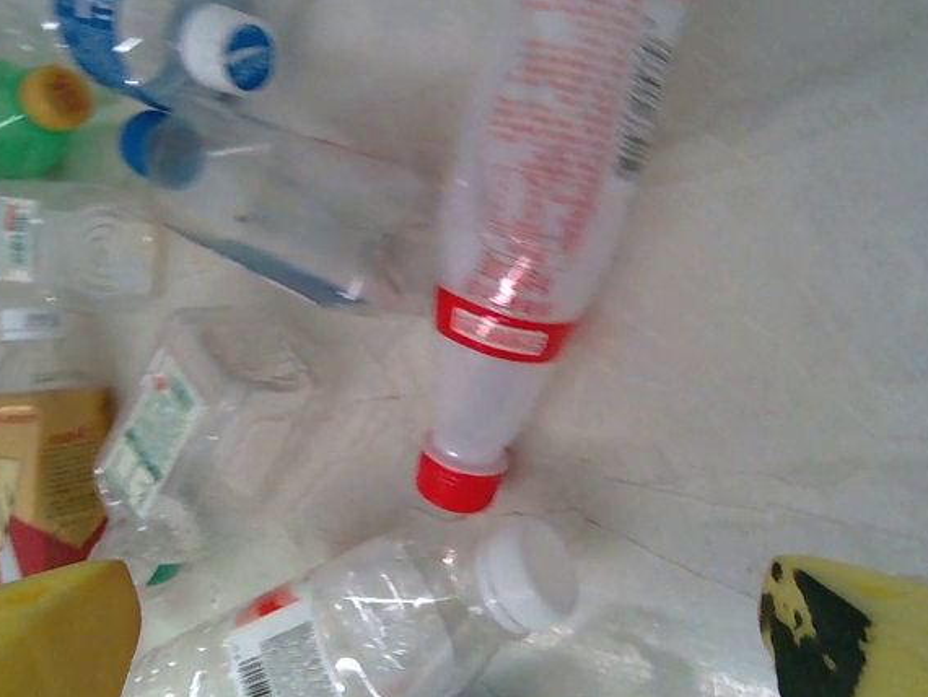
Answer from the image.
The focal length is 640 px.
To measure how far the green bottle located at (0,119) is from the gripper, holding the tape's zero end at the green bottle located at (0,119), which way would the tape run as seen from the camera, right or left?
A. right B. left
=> A
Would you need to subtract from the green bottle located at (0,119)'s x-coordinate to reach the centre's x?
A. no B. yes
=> A
